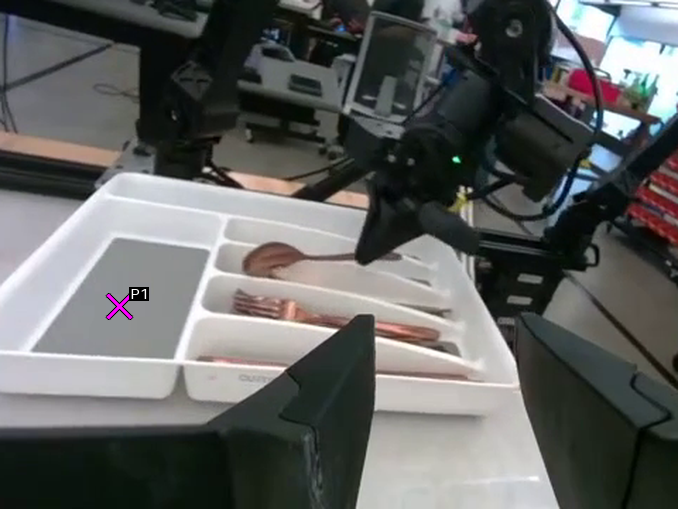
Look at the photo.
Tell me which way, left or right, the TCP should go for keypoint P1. Left!
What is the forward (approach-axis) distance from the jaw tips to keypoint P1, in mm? I'd say 257 mm.
